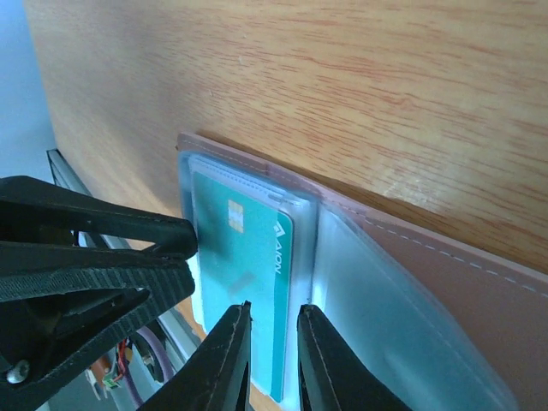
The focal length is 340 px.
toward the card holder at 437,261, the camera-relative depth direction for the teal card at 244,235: closer
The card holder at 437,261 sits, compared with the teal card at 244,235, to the right in the photo.
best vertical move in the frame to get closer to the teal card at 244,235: up
